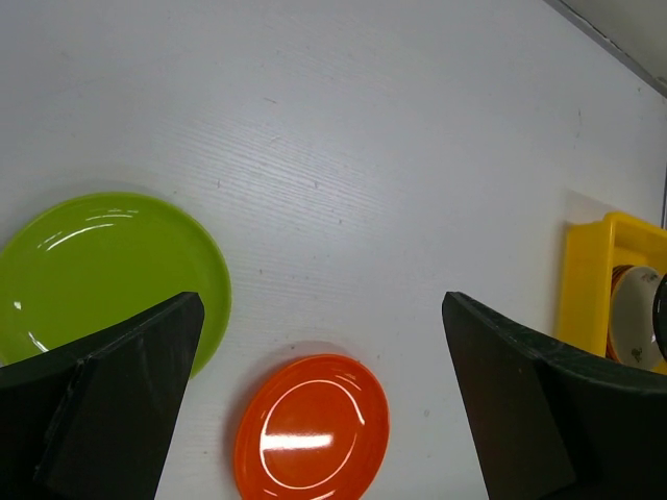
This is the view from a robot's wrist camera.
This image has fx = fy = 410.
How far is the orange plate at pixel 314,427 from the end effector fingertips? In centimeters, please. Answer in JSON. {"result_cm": 25.1}
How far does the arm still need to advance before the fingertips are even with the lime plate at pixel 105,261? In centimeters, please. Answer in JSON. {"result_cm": 9.4}
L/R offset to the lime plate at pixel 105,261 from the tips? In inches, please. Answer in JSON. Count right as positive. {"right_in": -6.1}
